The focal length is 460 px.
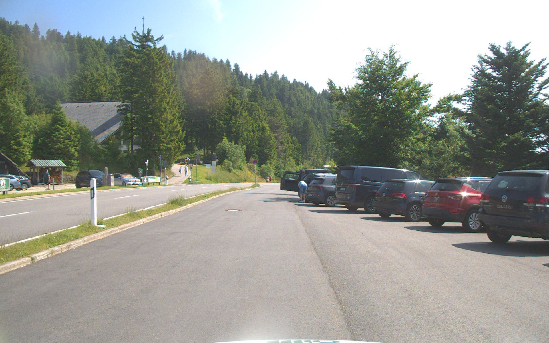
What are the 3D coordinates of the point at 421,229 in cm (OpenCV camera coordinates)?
(412, 167, 1333)

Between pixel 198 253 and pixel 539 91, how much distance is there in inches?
765

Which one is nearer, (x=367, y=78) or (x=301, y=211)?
(x=301, y=211)

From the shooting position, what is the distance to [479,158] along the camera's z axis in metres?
21.3

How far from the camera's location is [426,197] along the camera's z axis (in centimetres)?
1426

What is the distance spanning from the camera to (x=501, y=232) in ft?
36.7

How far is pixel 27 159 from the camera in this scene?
57.5 meters

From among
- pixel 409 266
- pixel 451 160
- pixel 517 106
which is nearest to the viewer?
pixel 409 266

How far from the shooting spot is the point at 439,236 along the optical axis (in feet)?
38.5

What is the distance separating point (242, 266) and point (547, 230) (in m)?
6.43

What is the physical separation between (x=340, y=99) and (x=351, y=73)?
7326mm

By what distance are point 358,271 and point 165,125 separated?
2653 inches

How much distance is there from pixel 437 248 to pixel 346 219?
6227 millimetres

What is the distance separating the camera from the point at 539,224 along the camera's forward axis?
9524mm

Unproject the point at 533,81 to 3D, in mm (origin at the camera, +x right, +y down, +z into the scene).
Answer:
(11449, -3749, 20732)

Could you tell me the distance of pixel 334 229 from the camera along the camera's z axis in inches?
496

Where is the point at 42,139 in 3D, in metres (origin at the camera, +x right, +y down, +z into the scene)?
(-31.67, -3.67, 61.74)

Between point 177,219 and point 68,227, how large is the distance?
3484mm

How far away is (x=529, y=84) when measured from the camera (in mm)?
20594

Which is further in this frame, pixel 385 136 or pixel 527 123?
pixel 385 136

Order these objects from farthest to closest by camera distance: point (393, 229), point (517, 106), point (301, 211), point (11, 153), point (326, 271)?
point (11, 153) > point (517, 106) > point (301, 211) > point (393, 229) > point (326, 271)

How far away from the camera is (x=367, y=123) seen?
2939 cm

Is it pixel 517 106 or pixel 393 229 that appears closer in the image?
pixel 393 229
